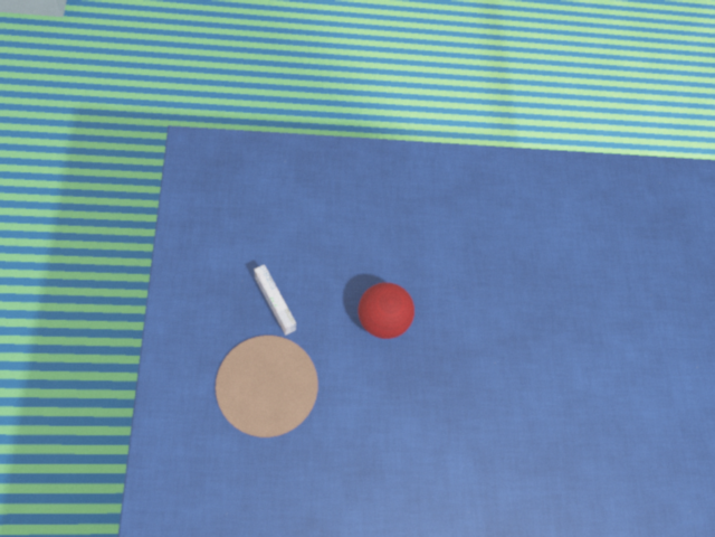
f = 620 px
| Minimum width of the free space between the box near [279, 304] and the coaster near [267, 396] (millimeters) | 4 |
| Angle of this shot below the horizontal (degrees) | 68 |
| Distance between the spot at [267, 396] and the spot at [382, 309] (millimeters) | 141 |
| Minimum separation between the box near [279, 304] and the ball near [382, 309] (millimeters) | 63 |
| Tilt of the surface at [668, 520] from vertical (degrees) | 90 |
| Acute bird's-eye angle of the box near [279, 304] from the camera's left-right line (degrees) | 61 |
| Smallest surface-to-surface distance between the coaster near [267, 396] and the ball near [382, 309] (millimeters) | 62 |
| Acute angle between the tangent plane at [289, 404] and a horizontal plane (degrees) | 0 |
